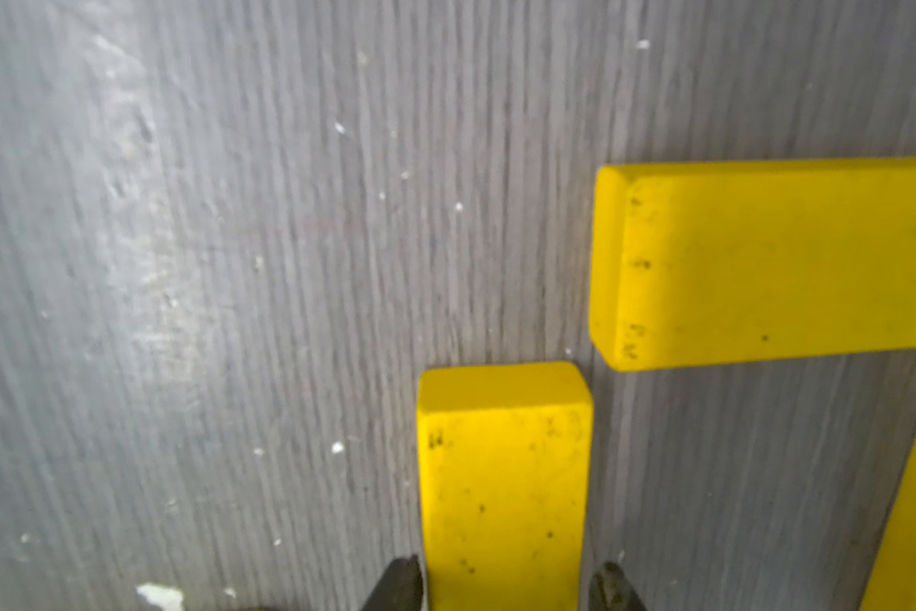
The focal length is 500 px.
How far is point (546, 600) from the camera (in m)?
0.088
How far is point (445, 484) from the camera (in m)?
0.078
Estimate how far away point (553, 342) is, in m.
0.092
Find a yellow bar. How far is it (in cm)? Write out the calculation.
Location: (505, 421)
Edges: (425, 552), (581, 552)
Span in the image = 581 − 425 = 156 px
True span ≈ 2.6 cm
Distance from the camera = focal length × true span ÷ span in the image = 500 × 2.6 ÷ 156 = 8.3 cm
